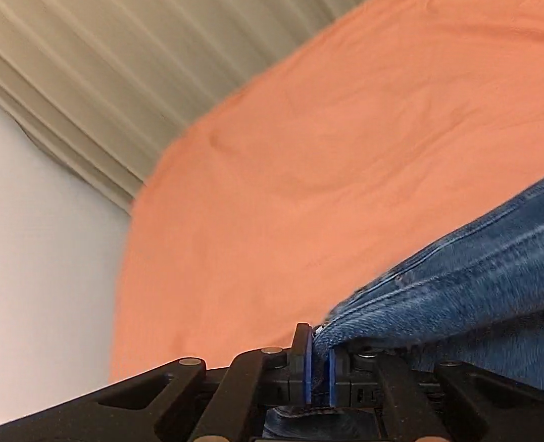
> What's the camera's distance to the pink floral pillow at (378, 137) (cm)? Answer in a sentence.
This image doesn't seem to have a pink floral pillow in it.
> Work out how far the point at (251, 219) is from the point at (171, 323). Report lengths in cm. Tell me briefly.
Just about 16.4 cm.
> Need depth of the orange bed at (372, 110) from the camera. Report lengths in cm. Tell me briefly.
Estimated at 45.1 cm.
